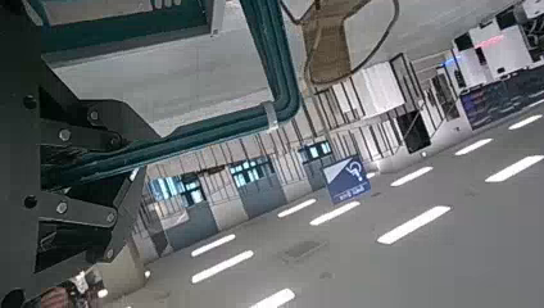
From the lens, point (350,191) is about 3.88 m away.
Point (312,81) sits 1.71 m from the camera.
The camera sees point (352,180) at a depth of 3.91 m.
